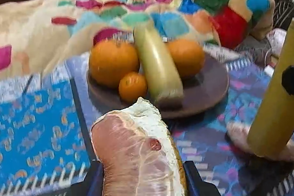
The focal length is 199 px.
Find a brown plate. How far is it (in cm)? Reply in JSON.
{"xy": [211, 88], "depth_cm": 25.1}
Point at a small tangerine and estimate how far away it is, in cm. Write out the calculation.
Pixel: (132, 87)
Endpoints: (118, 94), (146, 80)
Size in pixels = √((146 − 118)² + (94 − 80)²) = 31 px
Actual size ≈ 3.5 cm
Distance from the camera = focal length × actual size / size in pixels = 199 × 3.5 / 31 = 22.5 cm
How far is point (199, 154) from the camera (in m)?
0.190
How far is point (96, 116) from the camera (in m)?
0.226
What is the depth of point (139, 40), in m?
0.235
